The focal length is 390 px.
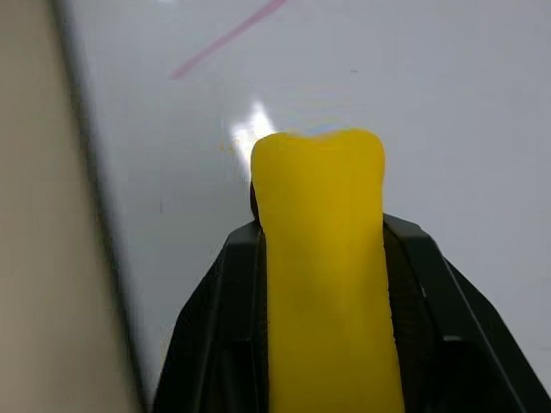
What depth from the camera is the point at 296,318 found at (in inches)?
3.01

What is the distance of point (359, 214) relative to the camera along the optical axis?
0.09 m

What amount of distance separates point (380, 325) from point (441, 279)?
0.051 ft

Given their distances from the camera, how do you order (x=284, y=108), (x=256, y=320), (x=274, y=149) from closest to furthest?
(x=256, y=320), (x=274, y=149), (x=284, y=108)

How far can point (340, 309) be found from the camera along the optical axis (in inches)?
3.00

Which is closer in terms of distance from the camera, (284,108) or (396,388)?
(396,388)

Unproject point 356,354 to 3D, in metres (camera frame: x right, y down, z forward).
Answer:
(0.015, 0.028, 0.073)

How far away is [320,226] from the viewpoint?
8.3 cm

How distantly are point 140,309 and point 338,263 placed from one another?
6.4cm

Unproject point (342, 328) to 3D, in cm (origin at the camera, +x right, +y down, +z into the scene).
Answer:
(1.3, 2.3, 7.5)

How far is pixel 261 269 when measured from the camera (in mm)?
77

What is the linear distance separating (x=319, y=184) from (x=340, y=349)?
3.5 centimetres

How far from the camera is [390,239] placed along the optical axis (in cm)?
8.1

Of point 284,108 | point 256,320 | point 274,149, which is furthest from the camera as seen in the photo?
point 284,108

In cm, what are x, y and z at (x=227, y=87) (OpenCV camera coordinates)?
(-1.8, -4.5, 14.9)

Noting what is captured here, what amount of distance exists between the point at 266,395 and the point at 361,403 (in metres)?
0.02

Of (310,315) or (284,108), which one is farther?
(284,108)

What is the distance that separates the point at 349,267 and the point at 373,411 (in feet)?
0.09

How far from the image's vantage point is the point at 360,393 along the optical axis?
7.1cm

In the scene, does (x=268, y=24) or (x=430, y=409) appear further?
(x=268, y=24)

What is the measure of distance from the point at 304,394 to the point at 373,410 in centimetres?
1.3

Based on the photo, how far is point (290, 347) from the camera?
0.245ft

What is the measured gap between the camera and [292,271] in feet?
0.26
